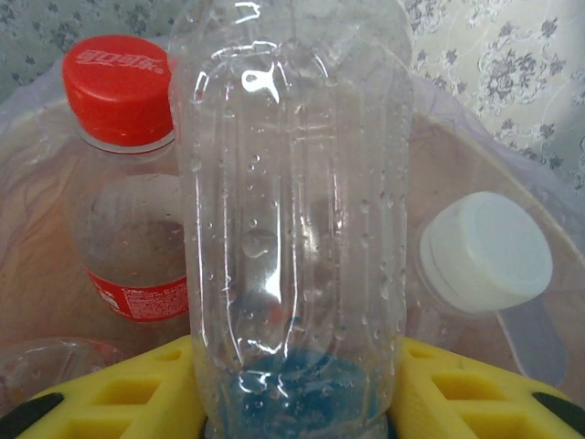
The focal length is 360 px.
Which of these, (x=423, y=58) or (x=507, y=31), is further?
(x=423, y=58)

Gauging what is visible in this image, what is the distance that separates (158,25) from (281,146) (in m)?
0.677

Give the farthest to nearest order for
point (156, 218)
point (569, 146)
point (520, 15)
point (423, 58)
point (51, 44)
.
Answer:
point (51, 44), point (423, 58), point (569, 146), point (520, 15), point (156, 218)

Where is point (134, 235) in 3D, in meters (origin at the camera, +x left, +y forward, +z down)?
(0.059, 0.132, 0.006)

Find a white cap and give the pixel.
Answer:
[484, 252]

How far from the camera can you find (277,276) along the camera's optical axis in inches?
2.72

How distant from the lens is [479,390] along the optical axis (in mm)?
68

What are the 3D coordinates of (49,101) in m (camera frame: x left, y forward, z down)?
(0.093, 0.134, -0.045)

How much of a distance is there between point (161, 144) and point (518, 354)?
7.65 inches

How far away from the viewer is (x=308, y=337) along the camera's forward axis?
0.069 m

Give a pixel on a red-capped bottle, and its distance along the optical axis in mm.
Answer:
(119, 183), 120 mm

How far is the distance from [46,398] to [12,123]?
0.110 meters

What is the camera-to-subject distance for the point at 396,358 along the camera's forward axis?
0.239 ft

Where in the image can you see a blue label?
[306,393]

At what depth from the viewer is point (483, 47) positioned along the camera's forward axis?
0.333 meters

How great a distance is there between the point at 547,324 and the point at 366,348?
154mm

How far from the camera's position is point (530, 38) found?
301mm

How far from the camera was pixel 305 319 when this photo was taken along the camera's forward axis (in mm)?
69

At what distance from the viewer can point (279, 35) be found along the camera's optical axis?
72 mm

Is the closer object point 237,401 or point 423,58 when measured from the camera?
point 237,401
